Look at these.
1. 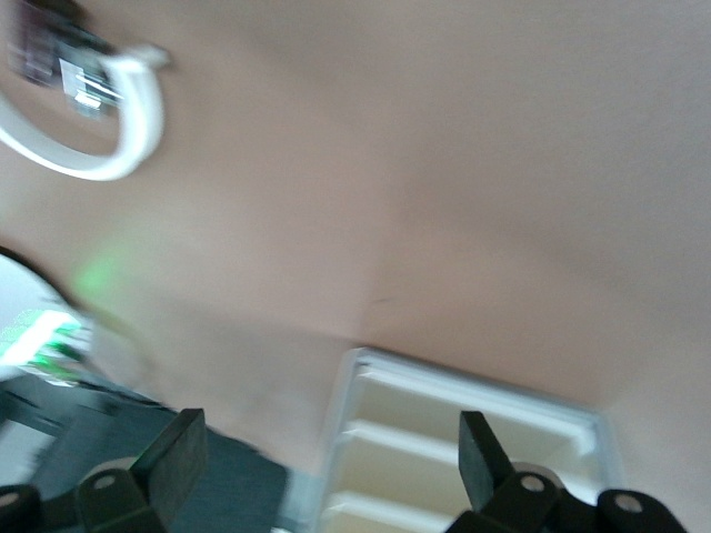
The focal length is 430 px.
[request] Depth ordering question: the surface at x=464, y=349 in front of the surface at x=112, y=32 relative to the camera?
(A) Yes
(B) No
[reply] B
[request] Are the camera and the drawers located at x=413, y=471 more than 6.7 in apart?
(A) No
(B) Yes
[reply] B
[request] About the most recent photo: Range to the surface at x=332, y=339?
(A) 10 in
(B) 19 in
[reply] B
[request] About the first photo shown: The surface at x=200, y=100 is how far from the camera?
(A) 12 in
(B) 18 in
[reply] A
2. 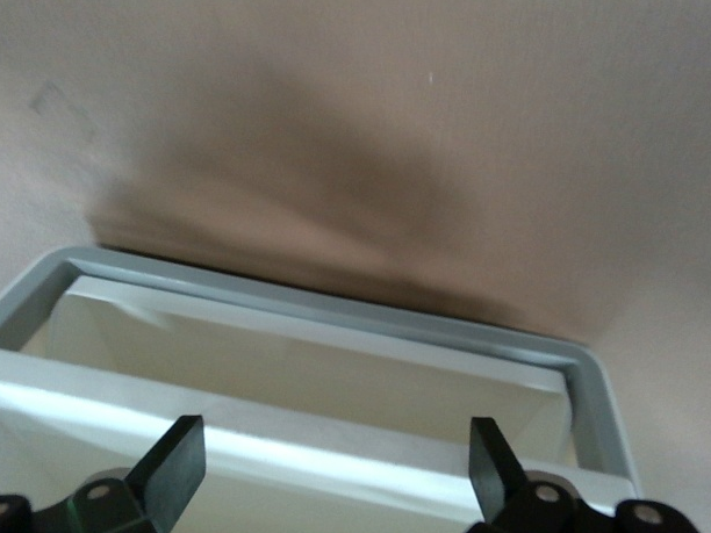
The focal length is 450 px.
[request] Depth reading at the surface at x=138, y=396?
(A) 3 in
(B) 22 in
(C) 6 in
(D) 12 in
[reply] C
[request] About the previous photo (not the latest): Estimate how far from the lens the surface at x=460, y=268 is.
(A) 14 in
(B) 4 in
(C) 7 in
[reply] A
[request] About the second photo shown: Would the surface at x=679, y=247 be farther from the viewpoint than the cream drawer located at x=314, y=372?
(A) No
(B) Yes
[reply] A
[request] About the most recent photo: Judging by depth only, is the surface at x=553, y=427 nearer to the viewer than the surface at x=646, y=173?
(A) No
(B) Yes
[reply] A
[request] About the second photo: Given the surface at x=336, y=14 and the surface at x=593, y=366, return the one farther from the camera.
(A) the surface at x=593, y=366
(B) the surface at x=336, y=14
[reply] A
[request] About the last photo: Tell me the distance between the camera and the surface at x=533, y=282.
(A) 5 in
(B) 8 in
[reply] B
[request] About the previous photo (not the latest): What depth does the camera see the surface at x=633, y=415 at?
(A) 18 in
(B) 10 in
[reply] A
